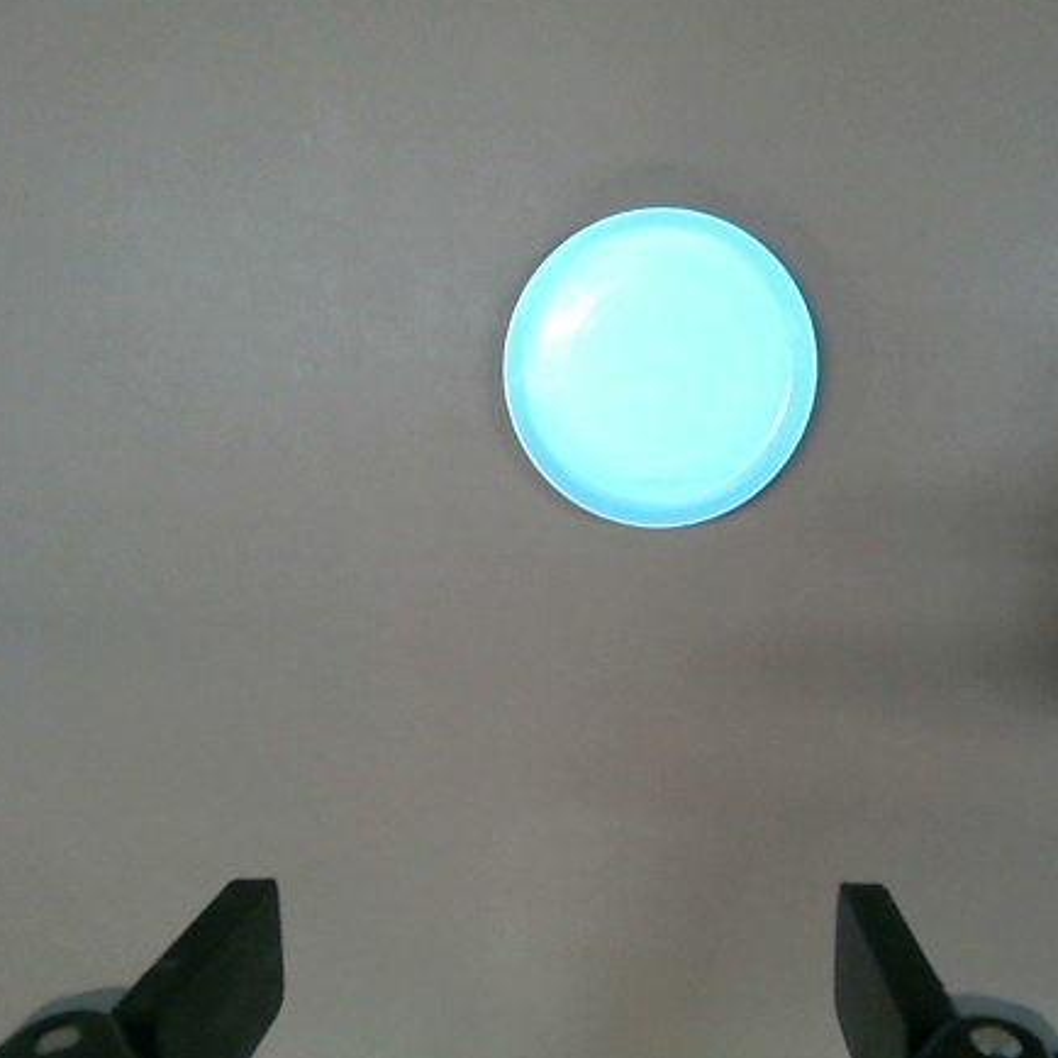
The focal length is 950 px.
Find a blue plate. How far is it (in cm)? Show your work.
Position in the image: (661, 337)
Edge pixels: (660, 208), (660, 527)
Size in the image = 527 − 208 = 319 px
Actual size ≈ 18.7 cm
Depth = focal length × actual size / size in the image = 950 × 18.7 / 319 = 55.7 cm
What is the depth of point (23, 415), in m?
0.607
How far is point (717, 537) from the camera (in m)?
0.594
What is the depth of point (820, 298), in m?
0.561
